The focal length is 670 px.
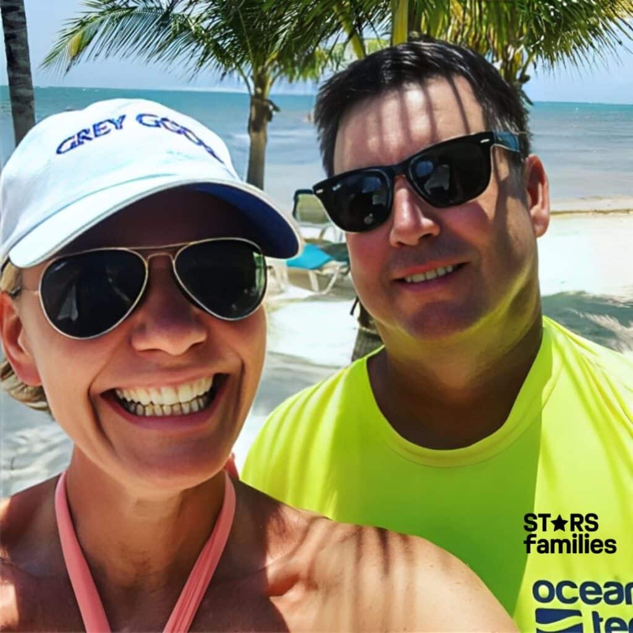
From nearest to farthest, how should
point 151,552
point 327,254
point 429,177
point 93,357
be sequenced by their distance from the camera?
point 93,357, point 151,552, point 429,177, point 327,254

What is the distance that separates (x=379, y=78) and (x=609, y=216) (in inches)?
297

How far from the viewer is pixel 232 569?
1219 mm

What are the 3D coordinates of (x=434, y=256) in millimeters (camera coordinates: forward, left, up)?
(1555, -276, 141)

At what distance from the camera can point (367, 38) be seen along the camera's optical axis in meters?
3.85

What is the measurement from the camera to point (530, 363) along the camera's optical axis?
1.72 m

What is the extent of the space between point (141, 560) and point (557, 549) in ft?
2.86

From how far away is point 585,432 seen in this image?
1.56 meters

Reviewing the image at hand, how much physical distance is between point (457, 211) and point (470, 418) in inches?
20.7

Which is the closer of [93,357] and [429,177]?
[93,357]

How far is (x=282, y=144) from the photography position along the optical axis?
15.7 metres

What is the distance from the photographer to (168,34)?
3592mm

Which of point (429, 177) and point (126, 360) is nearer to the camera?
point (126, 360)

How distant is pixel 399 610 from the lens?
113cm

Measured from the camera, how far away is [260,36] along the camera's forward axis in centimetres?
353

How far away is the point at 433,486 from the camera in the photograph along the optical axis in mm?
1584

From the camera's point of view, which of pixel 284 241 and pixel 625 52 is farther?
pixel 625 52

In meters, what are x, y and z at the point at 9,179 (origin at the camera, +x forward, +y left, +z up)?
(1.13, 0.52, 0.23)

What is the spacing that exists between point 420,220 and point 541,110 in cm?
302

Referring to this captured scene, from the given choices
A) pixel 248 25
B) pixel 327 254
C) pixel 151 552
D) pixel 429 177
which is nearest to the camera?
pixel 151 552

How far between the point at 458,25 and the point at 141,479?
331 cm

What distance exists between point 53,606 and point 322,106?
1.38 meters

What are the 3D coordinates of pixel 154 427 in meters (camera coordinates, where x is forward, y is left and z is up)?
(1.05, 0.26, -0.18)
